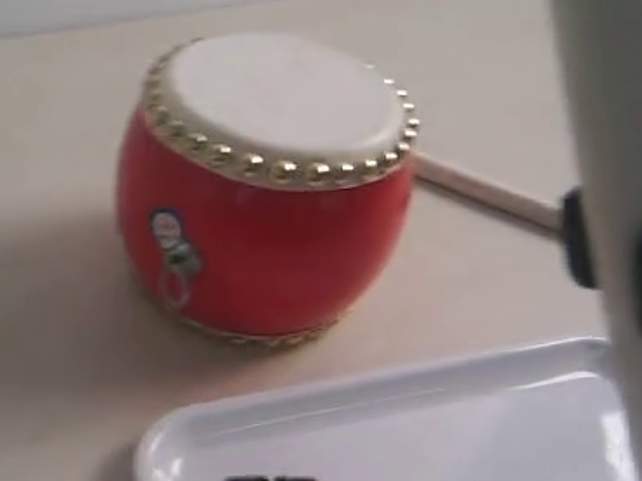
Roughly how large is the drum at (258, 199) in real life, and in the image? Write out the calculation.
True span ~ 14.5 cm
Edges: (220, 334), (304, 40)
Span in the image = sqrt((304 - 220)**2 + (334 - 40)**2) = 306 px
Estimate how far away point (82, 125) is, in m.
0.529
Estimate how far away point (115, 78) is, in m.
0.578
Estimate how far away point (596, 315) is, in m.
0.465
